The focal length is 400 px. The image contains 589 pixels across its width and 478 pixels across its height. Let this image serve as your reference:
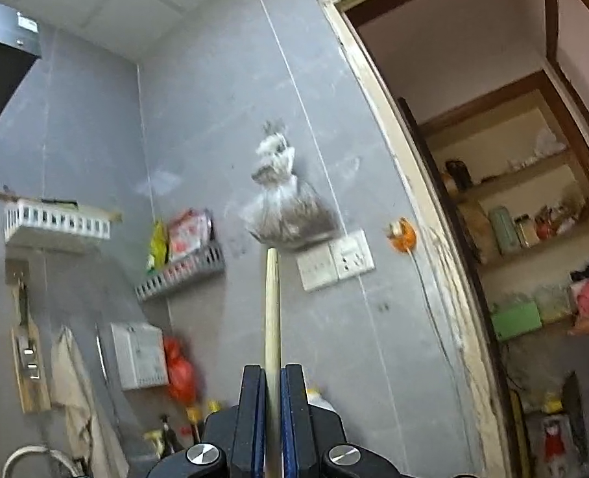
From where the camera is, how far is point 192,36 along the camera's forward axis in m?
1.268

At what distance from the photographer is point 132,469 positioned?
775 mm

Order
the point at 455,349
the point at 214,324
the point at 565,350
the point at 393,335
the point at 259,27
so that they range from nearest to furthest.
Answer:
the point at 455,349 < the point at 393,335 < the point at 214,324 < the point at 259,27 < the point at 565,350

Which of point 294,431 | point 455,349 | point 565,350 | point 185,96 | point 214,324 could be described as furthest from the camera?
point 565,350

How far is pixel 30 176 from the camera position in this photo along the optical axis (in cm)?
86.5

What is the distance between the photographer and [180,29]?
1.318 metres

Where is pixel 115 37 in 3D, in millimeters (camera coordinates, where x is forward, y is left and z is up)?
(1278, 663, 791)

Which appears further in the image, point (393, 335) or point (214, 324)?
point (214, 324)

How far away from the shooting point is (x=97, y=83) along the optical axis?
1.207 meters

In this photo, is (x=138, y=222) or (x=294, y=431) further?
(x=138, y=222)

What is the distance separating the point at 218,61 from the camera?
3.846 ft

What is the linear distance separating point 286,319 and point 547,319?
1415 mm

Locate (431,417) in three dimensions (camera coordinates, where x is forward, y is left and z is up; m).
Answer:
(0.712, -0.282, -0.352)

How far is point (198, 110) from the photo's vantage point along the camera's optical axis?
1183 millimetres

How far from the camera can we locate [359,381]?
79.9 centimetres

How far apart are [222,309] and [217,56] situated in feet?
2.617

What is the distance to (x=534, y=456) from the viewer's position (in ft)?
4.428

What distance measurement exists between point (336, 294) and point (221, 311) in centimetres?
32.8

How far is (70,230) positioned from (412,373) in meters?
0.803

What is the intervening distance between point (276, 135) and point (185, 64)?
0.537m

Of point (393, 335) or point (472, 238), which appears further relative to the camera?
point (472, 238)

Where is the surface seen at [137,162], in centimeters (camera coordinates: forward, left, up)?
(124.8, 51.9, 26.5)

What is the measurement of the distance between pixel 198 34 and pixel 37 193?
0.786 m
